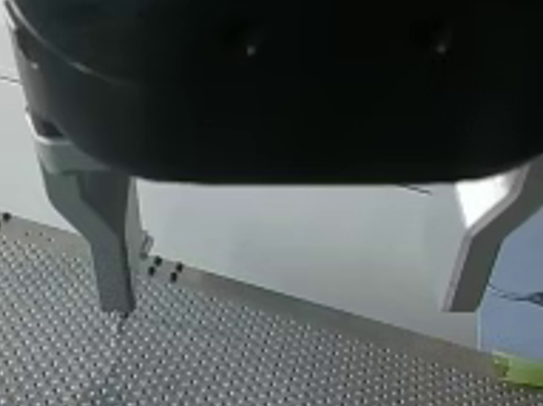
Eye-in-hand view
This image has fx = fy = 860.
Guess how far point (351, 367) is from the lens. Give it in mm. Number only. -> 991
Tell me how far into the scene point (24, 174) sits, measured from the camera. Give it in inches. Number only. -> 64.0
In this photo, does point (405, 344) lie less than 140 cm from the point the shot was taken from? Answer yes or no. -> Yes
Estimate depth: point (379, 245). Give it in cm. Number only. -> 156.0
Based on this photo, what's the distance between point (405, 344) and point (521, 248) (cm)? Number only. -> 38.8
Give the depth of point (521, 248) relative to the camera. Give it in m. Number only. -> 1.367
